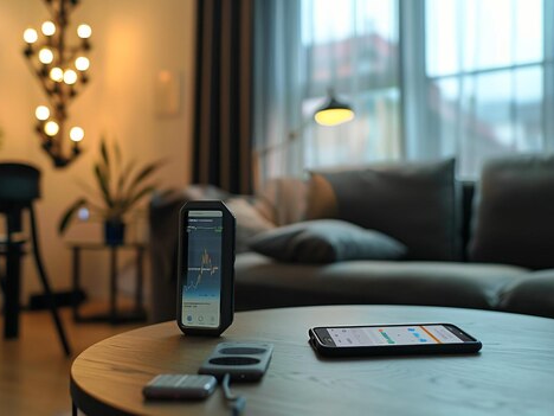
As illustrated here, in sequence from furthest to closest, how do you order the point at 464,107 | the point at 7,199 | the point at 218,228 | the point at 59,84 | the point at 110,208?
the point at 59,84 > the point at 110,208 > the point at 464,107 > the point at 7,199 > the point at 218,228

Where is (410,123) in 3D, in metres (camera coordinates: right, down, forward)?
(0.63, -0.40, 2.83)

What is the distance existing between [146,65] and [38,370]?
2.43 meters

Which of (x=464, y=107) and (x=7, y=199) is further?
(x=464, y=107)

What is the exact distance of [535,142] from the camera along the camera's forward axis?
251 centimetres

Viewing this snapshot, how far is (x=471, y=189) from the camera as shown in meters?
2.51

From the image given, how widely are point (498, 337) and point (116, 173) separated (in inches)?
140

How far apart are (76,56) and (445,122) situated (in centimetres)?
274

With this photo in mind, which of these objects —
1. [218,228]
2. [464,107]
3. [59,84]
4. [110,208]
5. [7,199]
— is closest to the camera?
[218,228]

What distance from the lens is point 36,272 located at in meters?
4.30

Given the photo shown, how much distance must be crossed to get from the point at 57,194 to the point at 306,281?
2.94 metres

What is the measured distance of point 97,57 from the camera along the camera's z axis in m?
4.43

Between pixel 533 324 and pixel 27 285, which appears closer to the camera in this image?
pixel 533 324

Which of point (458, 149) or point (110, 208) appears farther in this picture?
point (110, 208)

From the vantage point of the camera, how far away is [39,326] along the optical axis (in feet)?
10.3

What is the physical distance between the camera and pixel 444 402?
61cm

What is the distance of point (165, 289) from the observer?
2.38 m

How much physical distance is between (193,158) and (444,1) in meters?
1.60

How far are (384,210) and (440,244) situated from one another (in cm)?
26

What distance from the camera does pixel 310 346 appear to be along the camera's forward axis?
89 centimetres

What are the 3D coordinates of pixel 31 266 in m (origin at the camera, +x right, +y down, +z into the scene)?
(-1.72, 0.41, 4.25)

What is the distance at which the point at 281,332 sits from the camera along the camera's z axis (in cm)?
100

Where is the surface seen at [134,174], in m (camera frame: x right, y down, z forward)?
(-0.97, -0.23, 4.12)
